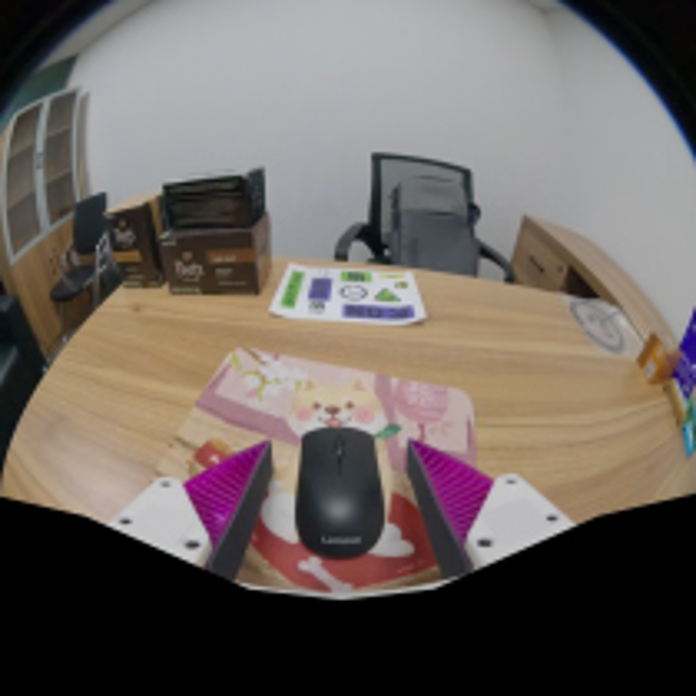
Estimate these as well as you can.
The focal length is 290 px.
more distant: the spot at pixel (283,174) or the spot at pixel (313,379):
the spot at pixel (283,174)
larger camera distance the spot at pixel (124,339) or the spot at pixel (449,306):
the spot at pixel (449,306)
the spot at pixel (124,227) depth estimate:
0.311 metres
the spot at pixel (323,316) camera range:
0.362 metres
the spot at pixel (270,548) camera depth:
0.162 metres
